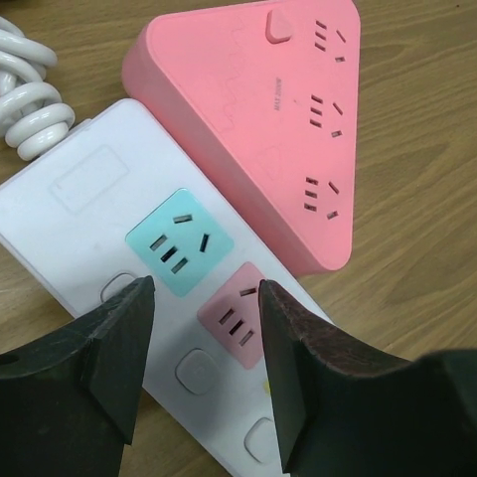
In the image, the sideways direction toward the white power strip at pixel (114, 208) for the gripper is left.
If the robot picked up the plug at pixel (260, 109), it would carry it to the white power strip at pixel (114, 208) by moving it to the left in the frame.
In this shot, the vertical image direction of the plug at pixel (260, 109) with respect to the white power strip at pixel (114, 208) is up.
